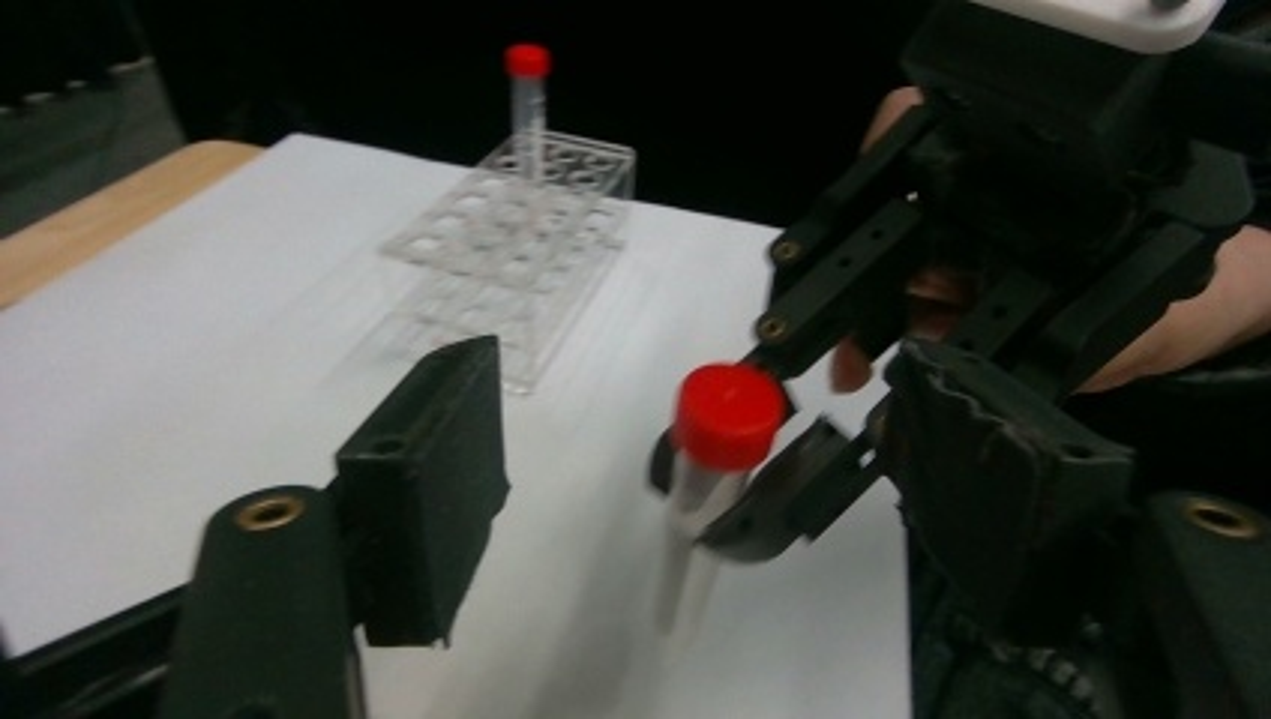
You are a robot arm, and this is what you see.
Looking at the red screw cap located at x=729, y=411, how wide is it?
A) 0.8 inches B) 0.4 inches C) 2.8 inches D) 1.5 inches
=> A)
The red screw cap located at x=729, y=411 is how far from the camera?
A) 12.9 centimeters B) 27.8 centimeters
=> A)
